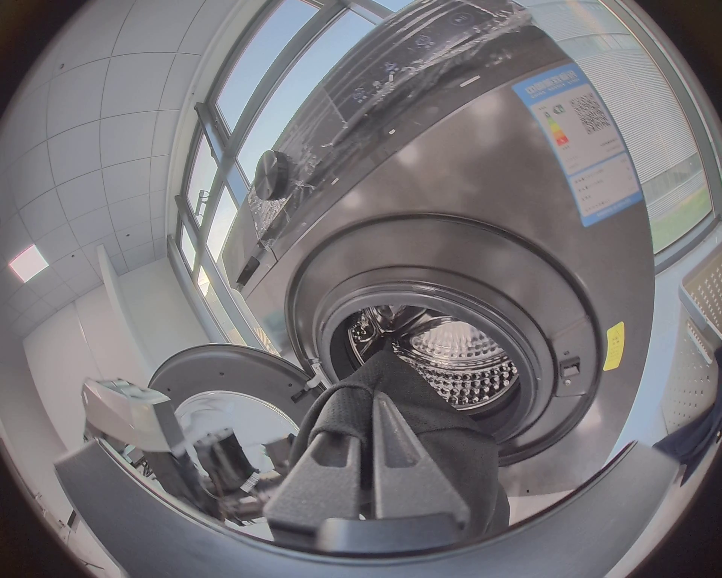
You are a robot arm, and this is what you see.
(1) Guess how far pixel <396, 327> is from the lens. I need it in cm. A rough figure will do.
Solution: Along the camera's viewing axis, pixel <396, 327> is 60 centimeters out.
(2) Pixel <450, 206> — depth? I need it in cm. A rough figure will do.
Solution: Measured from the camera, pixel <450, 206> is 14 centimeters away.
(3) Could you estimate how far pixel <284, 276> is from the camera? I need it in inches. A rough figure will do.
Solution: From the viewpoint of this photo, pixel <284, 276> is 11 inches away.
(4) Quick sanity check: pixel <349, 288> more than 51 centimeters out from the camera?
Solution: no
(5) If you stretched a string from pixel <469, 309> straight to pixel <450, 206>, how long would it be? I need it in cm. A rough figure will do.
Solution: A straight line from pixel <469, 309> to pixel <450, 206> would be 9 centimeters long.
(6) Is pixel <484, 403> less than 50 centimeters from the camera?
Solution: yes
